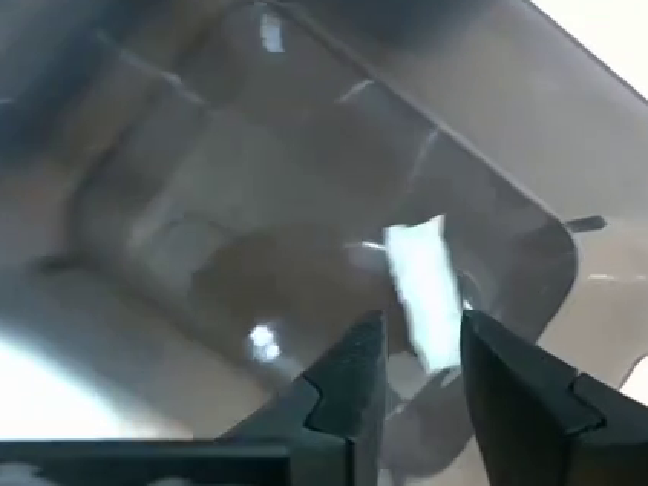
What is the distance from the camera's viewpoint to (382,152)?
19.3cm

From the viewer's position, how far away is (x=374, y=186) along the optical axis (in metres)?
0.193

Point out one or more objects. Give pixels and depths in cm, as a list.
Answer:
- grey bin (634, 178): 19.5 cm

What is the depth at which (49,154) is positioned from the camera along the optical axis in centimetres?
19.3

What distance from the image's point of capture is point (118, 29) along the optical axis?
0.633 ft

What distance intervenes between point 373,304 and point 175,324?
7.4cm

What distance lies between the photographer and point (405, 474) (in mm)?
191

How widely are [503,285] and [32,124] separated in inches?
7.27

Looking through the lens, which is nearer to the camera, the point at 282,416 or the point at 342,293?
the point at 282,416

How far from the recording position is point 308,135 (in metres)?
0.194

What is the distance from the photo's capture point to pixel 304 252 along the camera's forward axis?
0.631ft

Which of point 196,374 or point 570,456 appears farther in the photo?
point 196,374

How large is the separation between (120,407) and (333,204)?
0.108m

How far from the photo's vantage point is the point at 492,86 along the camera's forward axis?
0.641 ft

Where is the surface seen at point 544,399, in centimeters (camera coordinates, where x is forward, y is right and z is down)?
(6.5, 3.0, 2.2)

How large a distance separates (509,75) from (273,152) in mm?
100

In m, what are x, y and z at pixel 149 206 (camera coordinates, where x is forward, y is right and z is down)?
(0.193, -0.063, -0.013)
